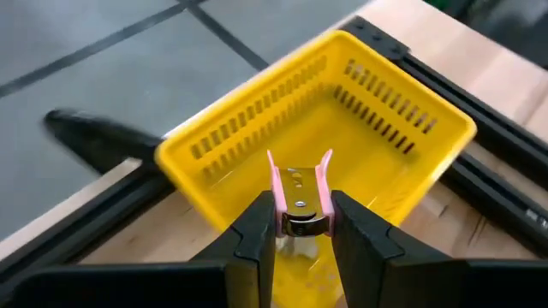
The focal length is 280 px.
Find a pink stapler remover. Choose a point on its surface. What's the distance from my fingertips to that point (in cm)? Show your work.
Where the fingertips would meet: pixel (306, 201), depth ≈ 10.9 cm
Pink stapler remover: pixel (305, 213), depth ≈ 9.6 cm
Ahead = object depth − fingertip depth = 9.6 − 10.9 = -1.3 cm
Right of the fingertips ≈ -0.2 cm
Down from the fingertips ≈ 0.2 cm
Total distance = √(ahead² + right² + down²) = √((-1.3)² + (-0.2)² + 0.2²) = 1.3 cm
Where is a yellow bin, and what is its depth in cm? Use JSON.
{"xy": [336, 101], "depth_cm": 23.7}
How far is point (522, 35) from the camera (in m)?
1.25
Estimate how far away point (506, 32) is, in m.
1.25
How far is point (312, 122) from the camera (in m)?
0.23
